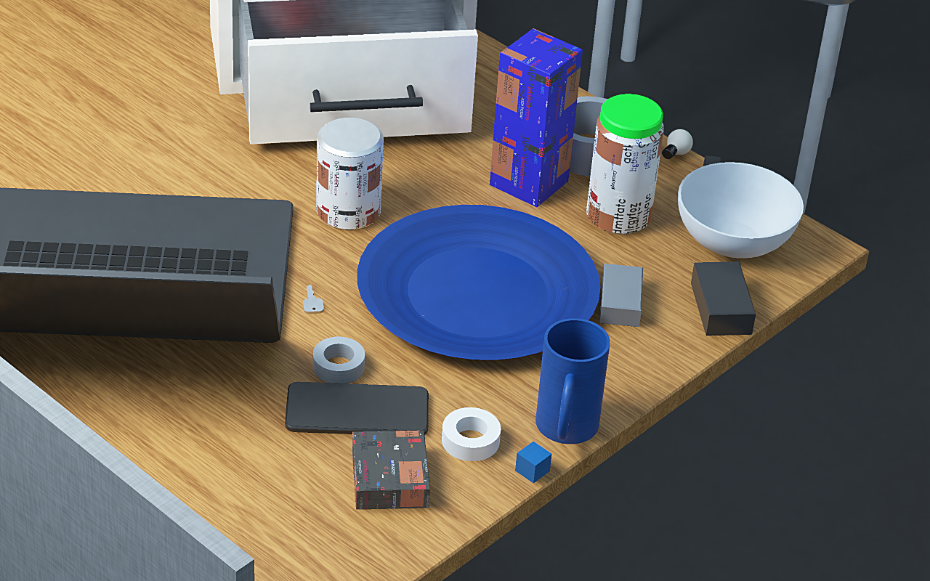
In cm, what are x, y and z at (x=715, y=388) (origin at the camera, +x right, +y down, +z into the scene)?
(39.8, 15.6, 334.9)

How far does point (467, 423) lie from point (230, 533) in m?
0.28

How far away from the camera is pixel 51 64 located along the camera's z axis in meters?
2.62

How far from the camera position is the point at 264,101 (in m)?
2.45

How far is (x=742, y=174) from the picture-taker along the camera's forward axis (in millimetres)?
2447

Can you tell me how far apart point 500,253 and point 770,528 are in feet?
3.07

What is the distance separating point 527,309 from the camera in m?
2.30

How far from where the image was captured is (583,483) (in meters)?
3.17

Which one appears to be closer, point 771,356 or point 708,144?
point 771,356

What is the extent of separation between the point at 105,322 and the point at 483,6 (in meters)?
2.12

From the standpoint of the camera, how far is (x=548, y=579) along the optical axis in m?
3.02

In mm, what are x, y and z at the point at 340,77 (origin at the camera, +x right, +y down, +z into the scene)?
(-145, -247, 2444)

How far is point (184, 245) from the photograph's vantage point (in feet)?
7.68

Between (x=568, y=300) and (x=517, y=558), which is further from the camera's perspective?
(x=517, y=558)

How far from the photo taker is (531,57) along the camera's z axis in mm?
2355

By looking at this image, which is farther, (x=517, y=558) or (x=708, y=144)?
(x=708, y=144)

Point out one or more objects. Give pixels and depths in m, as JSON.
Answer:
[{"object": "jar", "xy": [625, 163], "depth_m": 2.349}, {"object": "bulb", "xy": [678, 144], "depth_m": 2.524}]

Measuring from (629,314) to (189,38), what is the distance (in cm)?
74.6
